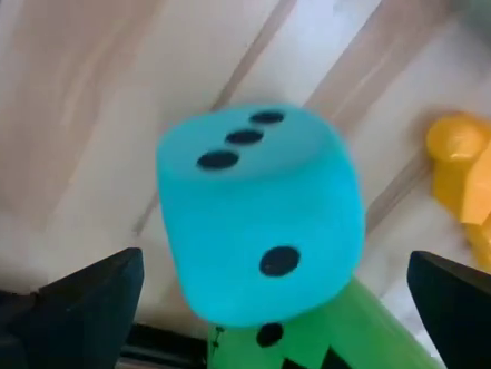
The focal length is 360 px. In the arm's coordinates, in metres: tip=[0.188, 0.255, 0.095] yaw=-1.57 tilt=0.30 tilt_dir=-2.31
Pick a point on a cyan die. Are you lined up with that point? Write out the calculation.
Cyan die: at (261, 214)
Spot straight below the gripper: (258, 218)
Error right in the picture ~ 0.001 m
Error up in the picture ~ 0.002 m
Picture right, in the arm's axes = (cos(yaw), sin(yaw)) = (cos(-1.57), sin(-1.57)) = (0.001, -1.000)
Picture up, in the arm's axes = (-sin(yaw), cos(yaw)) = (1.000, 0.001)
Move = error right * picture right + error up * picture up = 0.001 * (0.001, -1.000) + 0.002 * (1.000, 0.001) = (0.002, -0.001) m
New position = tip + move = (0.188, 0.255) + (0.002, -0.001) = (0.190, 0.254) m
Length of the move = sqrt(0.002**2 + (-0.001)**2) = 0.002 m
Lined up (within 0.02 m)? 0.002 < 0.02, so yes
